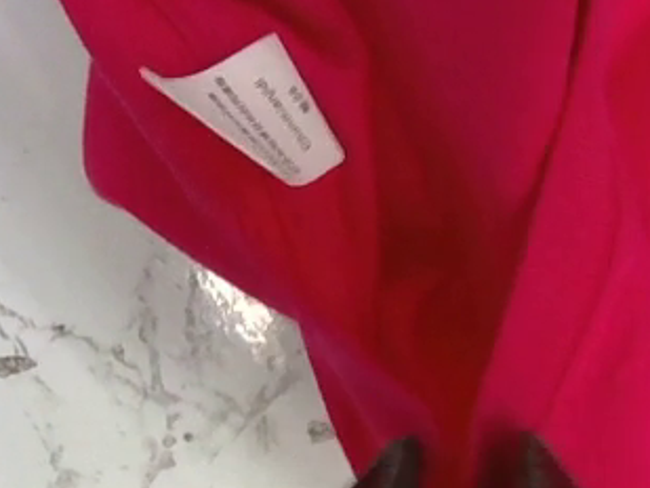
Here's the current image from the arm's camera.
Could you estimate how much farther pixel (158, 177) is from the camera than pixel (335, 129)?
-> 1.0 inches
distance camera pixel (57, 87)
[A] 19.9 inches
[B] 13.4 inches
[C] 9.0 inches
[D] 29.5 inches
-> C
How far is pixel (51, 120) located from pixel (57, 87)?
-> 0.3 inches
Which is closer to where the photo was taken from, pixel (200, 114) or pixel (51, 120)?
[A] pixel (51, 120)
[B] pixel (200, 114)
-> B
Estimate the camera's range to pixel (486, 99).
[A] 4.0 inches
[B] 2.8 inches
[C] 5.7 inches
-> C
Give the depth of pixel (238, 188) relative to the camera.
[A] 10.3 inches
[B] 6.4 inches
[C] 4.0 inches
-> B
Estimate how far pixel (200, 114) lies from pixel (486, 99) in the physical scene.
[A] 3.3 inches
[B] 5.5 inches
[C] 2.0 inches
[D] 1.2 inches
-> C
